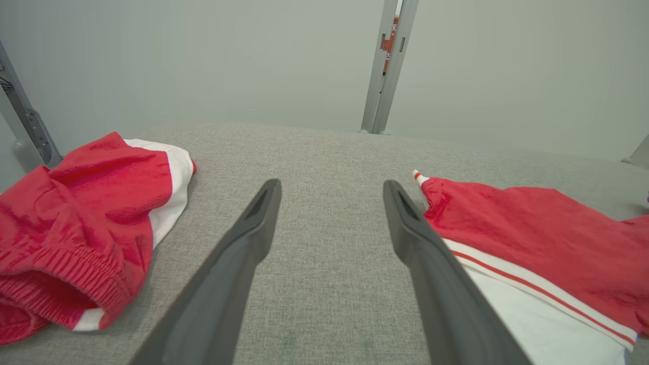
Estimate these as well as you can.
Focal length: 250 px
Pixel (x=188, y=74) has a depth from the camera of 25.5in.
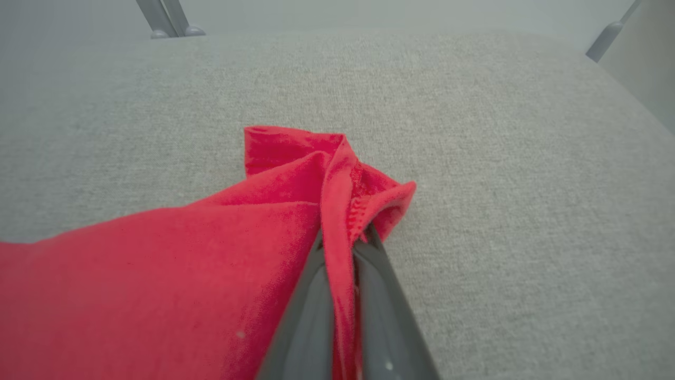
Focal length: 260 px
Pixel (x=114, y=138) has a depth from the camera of 6.4in.
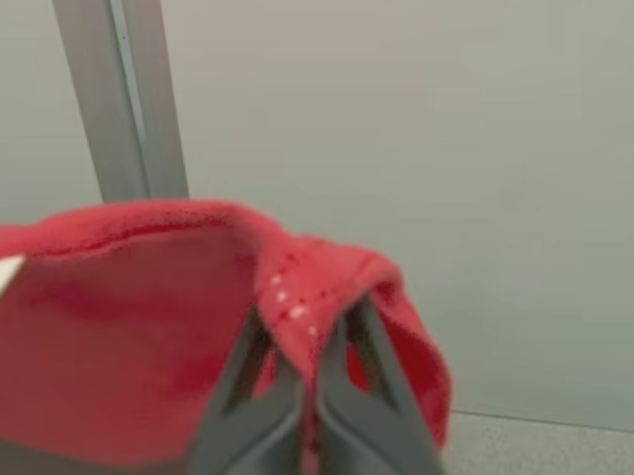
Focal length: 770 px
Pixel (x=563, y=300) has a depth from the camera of 20.6in.
